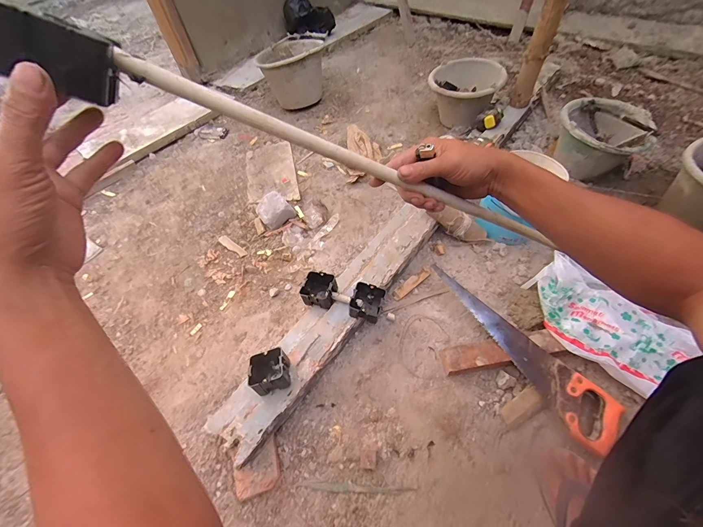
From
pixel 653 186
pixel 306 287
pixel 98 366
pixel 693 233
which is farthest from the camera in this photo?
pixel 653 186

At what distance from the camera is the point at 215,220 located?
110.1 cm

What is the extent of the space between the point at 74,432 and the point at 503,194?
1.481 feet

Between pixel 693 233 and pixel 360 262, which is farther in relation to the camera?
pixel 360 262

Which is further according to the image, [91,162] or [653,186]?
[653,186]

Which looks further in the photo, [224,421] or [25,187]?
[224,421]

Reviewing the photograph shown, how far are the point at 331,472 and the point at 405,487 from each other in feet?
0.460

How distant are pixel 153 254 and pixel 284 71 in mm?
867

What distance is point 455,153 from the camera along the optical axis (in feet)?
1.229

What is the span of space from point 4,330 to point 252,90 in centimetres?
166.2

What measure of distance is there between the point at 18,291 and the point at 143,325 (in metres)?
0.769

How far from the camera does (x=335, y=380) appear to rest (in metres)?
0.698

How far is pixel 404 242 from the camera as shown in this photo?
833mm

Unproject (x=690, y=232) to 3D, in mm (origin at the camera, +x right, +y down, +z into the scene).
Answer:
(330, -30, 316)

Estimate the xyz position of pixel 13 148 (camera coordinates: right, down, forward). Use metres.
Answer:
(-0.200, -0.068, 0.193)

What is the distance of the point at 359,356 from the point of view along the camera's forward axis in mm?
722

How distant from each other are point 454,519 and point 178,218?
1125mm

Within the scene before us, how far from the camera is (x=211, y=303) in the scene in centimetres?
87.1

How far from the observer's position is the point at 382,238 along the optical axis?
2.858 ft

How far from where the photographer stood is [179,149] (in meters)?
1.365

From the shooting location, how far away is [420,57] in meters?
1.719

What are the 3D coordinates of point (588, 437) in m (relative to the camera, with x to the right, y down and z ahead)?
(0.434, 0.319, 0.595)

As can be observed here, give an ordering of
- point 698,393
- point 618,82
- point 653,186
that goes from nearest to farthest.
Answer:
point 698,393, point 653,186, point 618,82
